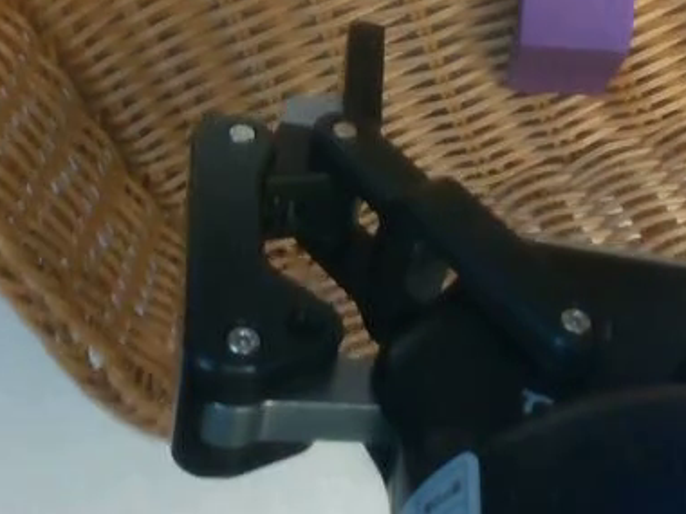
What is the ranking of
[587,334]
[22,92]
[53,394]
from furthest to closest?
[53,394], [22,92], [587,334]

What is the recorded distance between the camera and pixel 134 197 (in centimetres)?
35.3

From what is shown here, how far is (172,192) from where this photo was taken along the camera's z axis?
35.6cm

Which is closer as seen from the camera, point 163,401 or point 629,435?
point 629,435

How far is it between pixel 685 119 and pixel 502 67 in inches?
2.36

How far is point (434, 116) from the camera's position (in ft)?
1.104

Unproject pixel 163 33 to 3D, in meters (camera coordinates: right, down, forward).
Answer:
(-0.053, -0.066, 0.326)

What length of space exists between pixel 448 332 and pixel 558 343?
0.057 ft

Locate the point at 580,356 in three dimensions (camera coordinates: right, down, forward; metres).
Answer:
(0.029, 0.012, 0.132)

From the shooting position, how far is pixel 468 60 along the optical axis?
0.324 m

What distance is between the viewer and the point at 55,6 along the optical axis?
321mm

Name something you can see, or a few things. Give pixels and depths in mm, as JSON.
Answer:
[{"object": "wicker basket", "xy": [42, 139], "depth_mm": 324}]

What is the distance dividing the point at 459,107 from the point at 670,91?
6.4 centimetres

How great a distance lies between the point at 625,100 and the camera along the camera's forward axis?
0.331 m

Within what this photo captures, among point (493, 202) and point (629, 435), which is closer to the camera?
point (629, 435)

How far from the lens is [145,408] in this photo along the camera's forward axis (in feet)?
1.110

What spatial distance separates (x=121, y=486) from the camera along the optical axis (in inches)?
17.96

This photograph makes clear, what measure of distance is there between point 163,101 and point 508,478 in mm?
245
